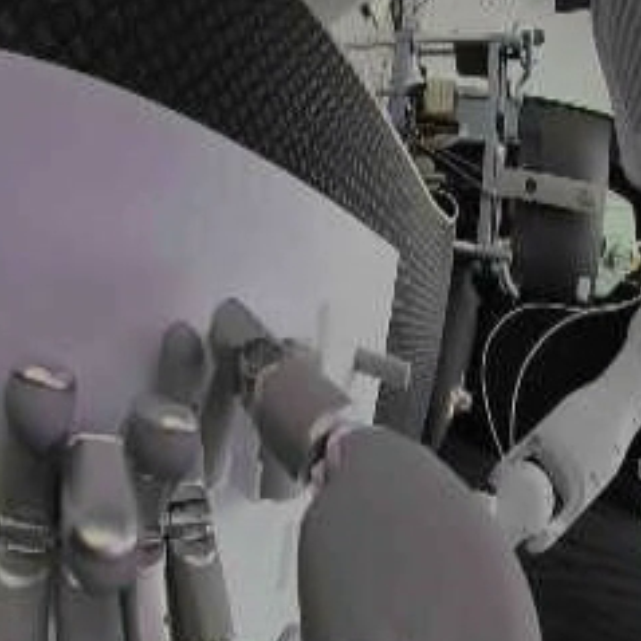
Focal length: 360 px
the spot at x=181, y=344 vs the spot at x=79, y=229, which is further away the spot at x=181, y=344
Could you estimate how far the spot at x=417, y=384 is from the camera? about 54.0 centimeters
What's the additional depth of the spot at x=229, y=411 compared with the spot at x=14, y=162? about 8.1 centimeters
What's the camera's distance to the spot at x=213, y=371? about 14.8 centimeters
